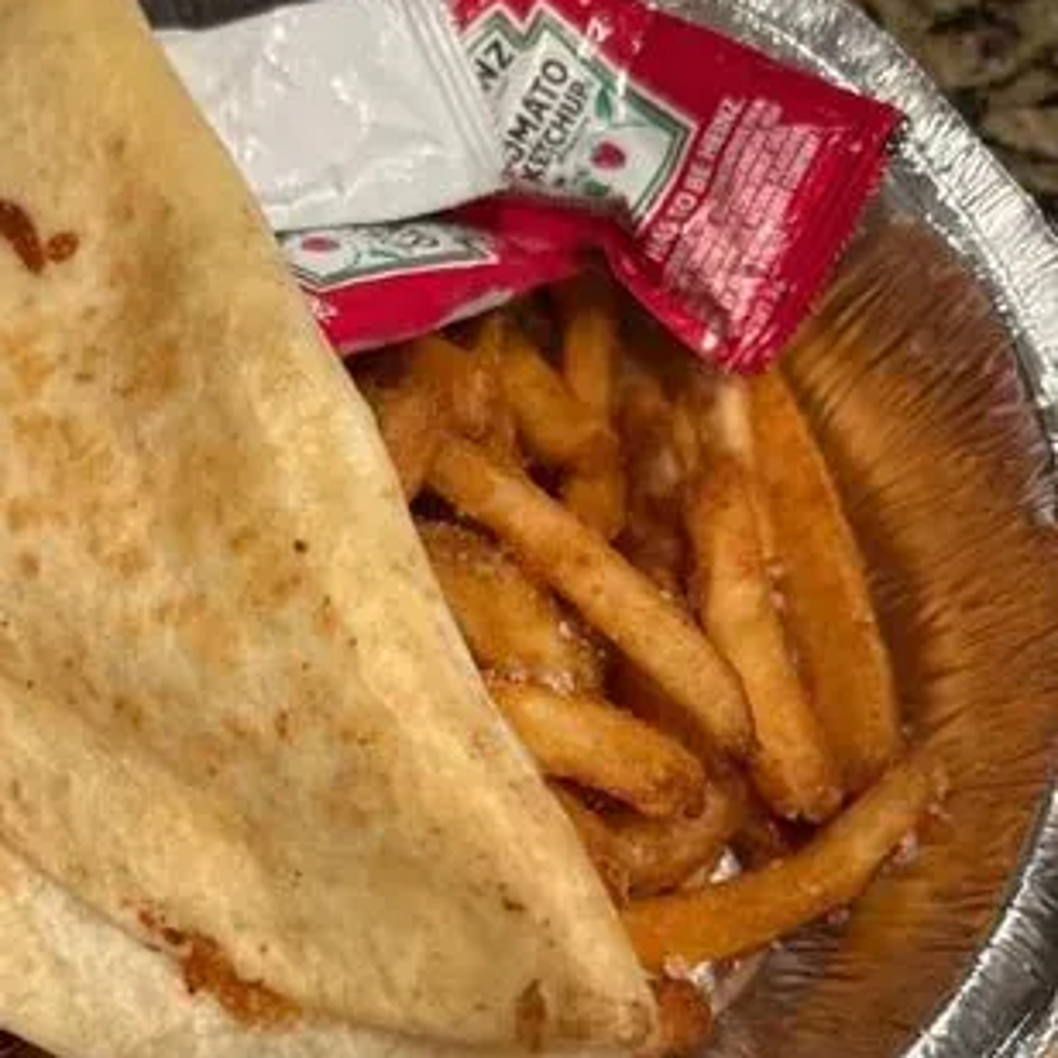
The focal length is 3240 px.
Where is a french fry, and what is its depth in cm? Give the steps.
Location: (826, 589)
Edge pixels: (767, 376), (874, 778)
Size in the image = √((874 − 767)² + (778 − 376)²) = 416 px
Real size ≈ 6.2 cm
Depth = focal length × real size / size in the image = 3240 × 6.2 / 416 = 48.3 cm
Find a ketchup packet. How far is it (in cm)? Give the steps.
Location: (613, 166)
Edge pixels: (297, 235), (881, 173)
Size in the image = √((881 − 297)² + (235 − 173)²) = 587 px
Real size ≈ 9.0 cm
Depth = focal length × real size / size in the image = 3240 × 9.0 / 587 = 49.7 cm
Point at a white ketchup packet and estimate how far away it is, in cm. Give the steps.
Location: (348, 101)
Edge pixels: (176, 70), (496, 128)
Size in the image = √((496 − 176)² + (128 − 70)²) = 325 px
Real size ≈ 5.1 cm
Depth = focal length × real size / size in the image = 3240 × 5.1 / 325 = 50.8 cm
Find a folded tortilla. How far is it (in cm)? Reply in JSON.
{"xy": [139, 609], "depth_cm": 42.3}
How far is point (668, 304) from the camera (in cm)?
49.6
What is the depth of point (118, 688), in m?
0.43
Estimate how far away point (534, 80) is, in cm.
50.4
